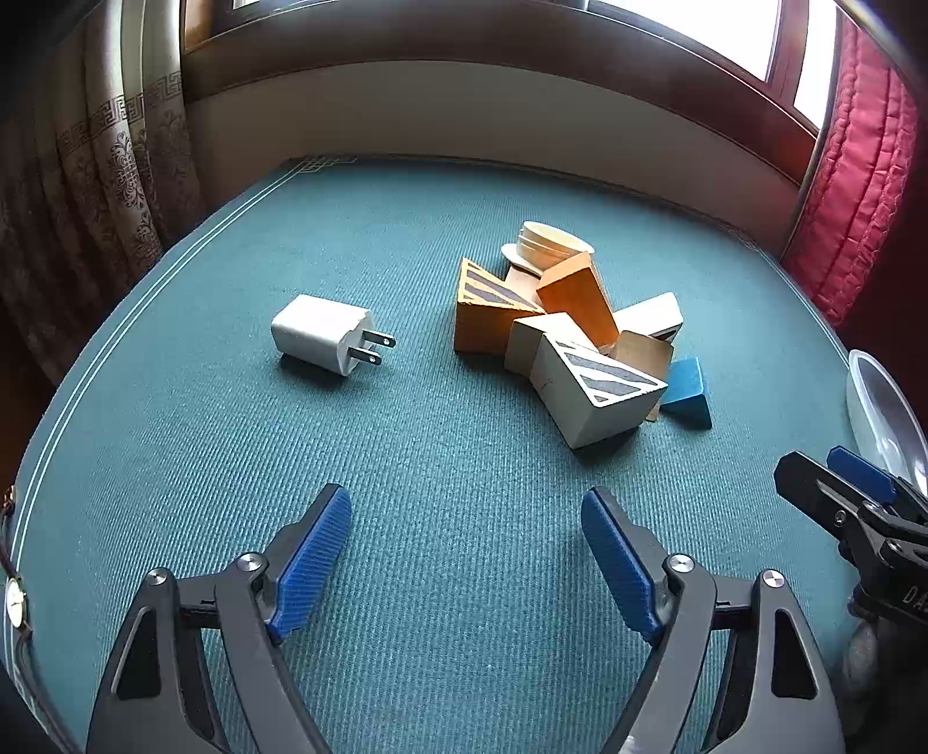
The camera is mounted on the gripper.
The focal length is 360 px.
Would a ruler show the charger at (x=324, y=334) as wider than 0.8 inches? Write 1 for yes and 0 for no.
1

From where this photo was taken, how far away is the counter at (x=406, y=464)?
5.3 inches.

between the wedge block at (x=689, y=391) and the round lid at (x=547, y=238) which is further from camera
The round lid.

